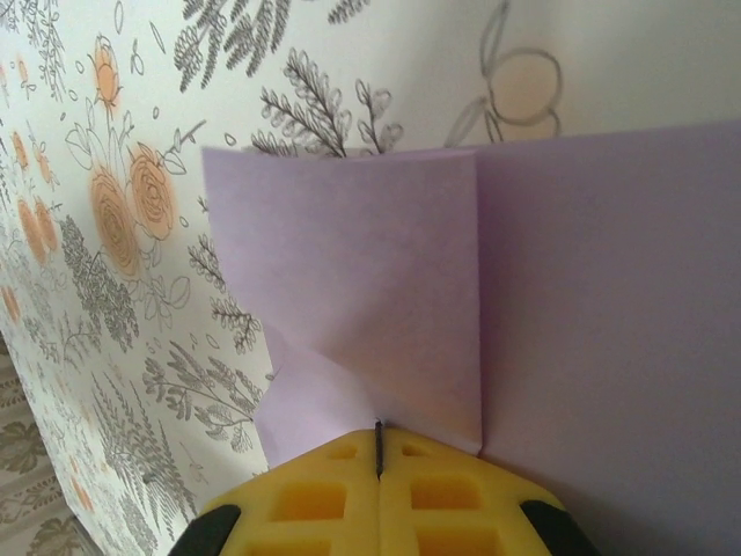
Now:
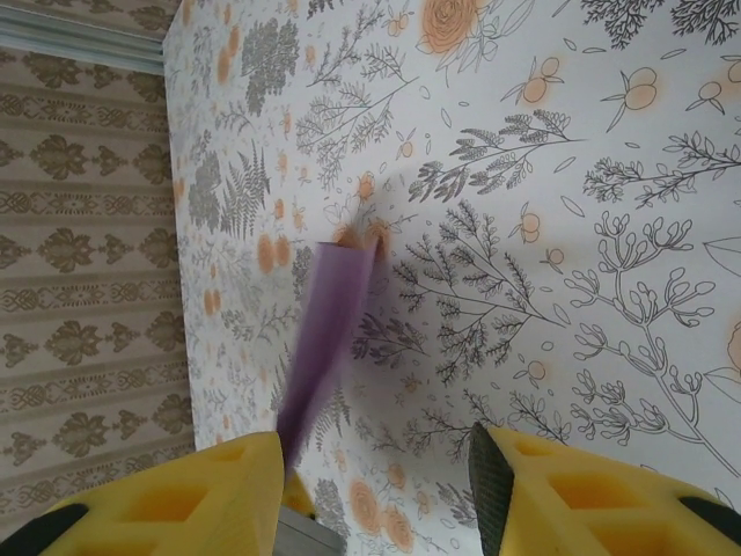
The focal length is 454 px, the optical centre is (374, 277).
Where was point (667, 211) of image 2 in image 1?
out of view
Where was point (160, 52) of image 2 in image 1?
out of view
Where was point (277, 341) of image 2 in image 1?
[84, 369]
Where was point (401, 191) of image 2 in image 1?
[161, 68]
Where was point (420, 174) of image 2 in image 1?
[187, 8]
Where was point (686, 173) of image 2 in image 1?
out of view
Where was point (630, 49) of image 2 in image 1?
out of view
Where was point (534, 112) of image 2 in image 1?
out of view
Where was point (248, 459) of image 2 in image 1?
on the gripper
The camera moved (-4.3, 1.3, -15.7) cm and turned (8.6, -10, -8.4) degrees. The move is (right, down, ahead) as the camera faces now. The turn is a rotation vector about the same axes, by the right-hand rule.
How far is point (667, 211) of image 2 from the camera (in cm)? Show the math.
In image 1: out of view, so can't triangulate
Depth: about 16.5 cm
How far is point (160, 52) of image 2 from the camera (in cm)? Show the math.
In image 1: out of view, so can't triangulate
Depth: about 73.9 cm
